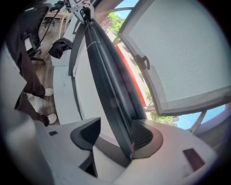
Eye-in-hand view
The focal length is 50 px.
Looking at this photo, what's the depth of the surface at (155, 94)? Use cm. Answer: 31.6 centimeters.
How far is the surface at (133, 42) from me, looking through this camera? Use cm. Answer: 33.8 centimeters.
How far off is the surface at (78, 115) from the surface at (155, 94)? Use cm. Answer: 93.6 centimeters.
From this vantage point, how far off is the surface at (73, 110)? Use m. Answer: 0.643 meters.
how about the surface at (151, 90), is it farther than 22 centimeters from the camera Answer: Yes.
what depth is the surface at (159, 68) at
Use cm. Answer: 26.7 centimeters.
